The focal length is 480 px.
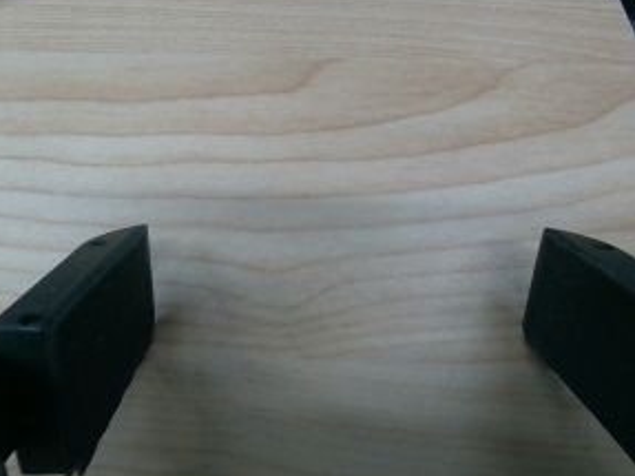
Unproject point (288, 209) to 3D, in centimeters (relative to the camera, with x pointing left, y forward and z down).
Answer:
(0.7, 11.5, -0.7)

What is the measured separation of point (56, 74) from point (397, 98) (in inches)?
3.80

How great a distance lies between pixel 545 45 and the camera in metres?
0.14

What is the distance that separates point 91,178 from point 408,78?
0.09 m

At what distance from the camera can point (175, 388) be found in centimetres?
9.5

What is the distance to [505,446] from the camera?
0.09m

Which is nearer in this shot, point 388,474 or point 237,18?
point 388,474

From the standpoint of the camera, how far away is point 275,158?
4.79 inches

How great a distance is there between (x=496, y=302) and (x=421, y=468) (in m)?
0.04

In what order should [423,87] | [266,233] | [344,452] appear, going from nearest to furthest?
[344,452] < [266,233] < [423,87]

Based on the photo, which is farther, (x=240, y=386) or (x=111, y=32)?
(x=111, y=32)

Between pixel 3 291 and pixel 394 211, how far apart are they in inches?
3.58

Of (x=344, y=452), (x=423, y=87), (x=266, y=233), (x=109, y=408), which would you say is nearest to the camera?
(x=109, y=408)

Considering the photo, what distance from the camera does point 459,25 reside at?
0.15 m

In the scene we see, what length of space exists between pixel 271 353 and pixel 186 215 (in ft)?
0.13

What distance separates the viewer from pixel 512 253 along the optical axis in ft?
0.37

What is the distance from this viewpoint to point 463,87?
0.14 m

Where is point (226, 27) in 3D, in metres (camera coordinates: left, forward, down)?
(0.027, 0.143, -0.064)

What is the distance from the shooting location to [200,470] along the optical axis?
8.9 centimetres

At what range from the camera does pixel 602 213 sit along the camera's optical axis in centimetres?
11.9

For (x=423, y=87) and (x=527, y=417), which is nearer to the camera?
(x=527, y=417)

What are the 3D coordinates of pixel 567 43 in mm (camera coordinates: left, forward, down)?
(-74, 146, -58)

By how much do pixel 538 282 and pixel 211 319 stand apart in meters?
0.07
